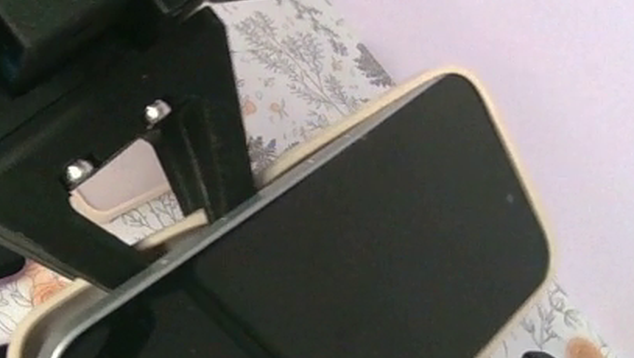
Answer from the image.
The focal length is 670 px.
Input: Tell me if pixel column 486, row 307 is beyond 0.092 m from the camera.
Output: yes
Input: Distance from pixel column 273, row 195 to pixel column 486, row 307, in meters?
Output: The distance is about 0.074 m.
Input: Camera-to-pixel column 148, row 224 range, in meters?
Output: Approximately 0.438 m.
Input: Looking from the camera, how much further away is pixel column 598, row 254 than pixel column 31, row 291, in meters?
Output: 0.186 m farther.
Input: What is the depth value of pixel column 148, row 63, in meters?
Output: 0.134 m from the camera.
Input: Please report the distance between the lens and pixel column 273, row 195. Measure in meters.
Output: The camera is 0.151 m from pixel column 273, row 195.
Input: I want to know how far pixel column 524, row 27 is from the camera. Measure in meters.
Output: The depth is 0.549 m.
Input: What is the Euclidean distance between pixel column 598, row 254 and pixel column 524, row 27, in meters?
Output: Somewhere around 0.189 m.
